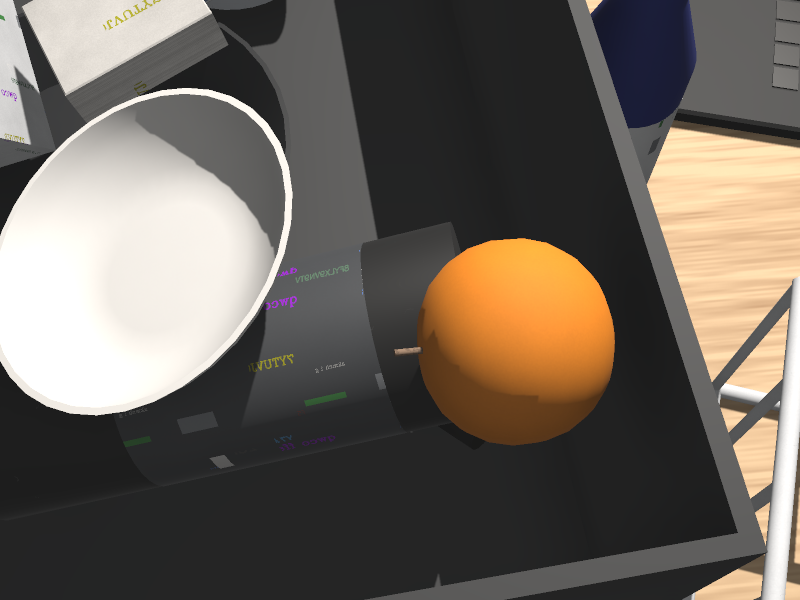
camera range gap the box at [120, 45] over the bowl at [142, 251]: 0.079 m
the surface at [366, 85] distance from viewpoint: 0.628 m
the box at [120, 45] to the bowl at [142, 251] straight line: 0.141 m
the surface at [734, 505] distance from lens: 0.290 m
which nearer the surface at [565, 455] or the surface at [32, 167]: the surface at [565, 455]
